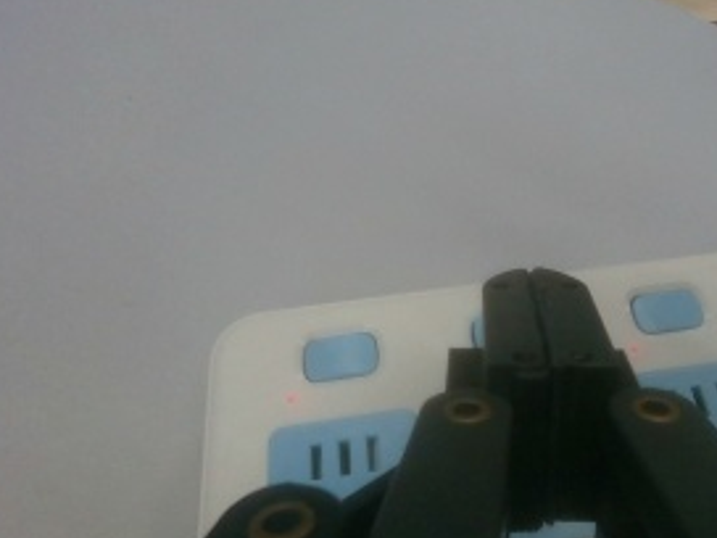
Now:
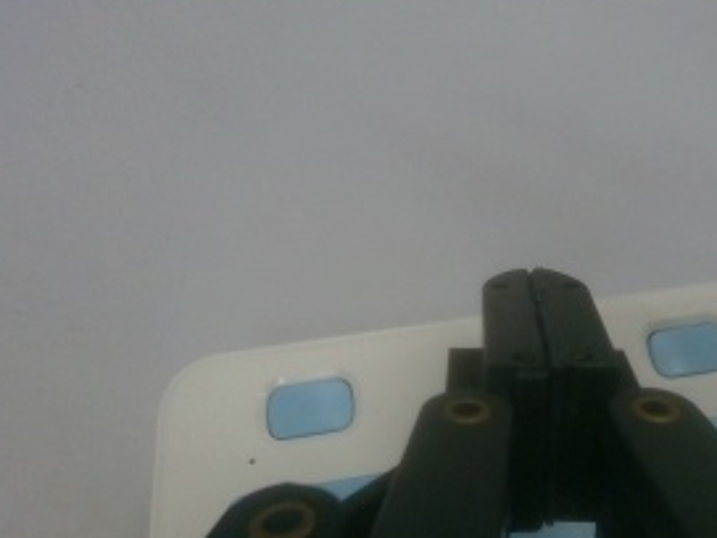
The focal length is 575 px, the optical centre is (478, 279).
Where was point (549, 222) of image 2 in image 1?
[546, 216]
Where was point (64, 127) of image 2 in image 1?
[117, 134]
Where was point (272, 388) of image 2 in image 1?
[308, 340]
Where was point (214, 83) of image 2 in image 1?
[249, 96]
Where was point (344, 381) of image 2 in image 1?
[368, 334]
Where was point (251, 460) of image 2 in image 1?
[290, 399]
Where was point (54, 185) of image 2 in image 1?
[108, 183]
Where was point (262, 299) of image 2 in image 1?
[292, 279]
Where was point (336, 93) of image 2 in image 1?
[357, 106]
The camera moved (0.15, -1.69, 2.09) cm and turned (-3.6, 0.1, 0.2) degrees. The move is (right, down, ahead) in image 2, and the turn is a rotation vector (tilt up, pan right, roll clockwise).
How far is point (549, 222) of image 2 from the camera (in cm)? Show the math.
In image 1: (546, 216)
Lens distortion: small
Corrected for the turn = (546, 216) rotated by (3.6, -0.1, -0.2) degrees = (545, 179)
Disparity in y = 179 - 222 = -43 px
Pixels from centre = 179 - 279 = -100 px
Depth = (focal length · move down - pixels from centre · move ahead) / disparity = (575 · (-1.69) - (-100) · 2.09) / (-43) = (-971.75 - (-209)) / (-43) = -762.75 / (-43) = 17.7 cm
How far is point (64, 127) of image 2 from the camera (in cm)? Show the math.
In image 1: (117, 134)
Lens distortion: small
Corrected for the turn = (117, 134) rotated by (3.6, -0.1, -0.2) degrees = (108, 96)
Disparity in x = 108 - 64 = 44 px
Pixels from centre = 108 - 478 = -370 px
Depth = (focal length · move right - pixels from centre · move ahead) / disparity = (575 · 0.15 - (-370) · 2.09) / 44 = (86.25 - (-773.3)) / 44 = 859.55 / 44 = 19.5 cm
